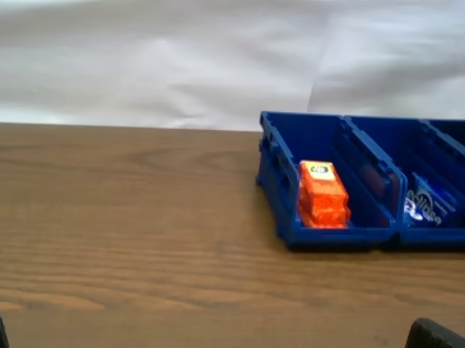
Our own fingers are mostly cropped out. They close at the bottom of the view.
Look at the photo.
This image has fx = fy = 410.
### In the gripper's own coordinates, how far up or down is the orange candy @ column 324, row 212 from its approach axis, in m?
down by 0.127

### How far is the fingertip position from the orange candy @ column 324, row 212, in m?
0.334

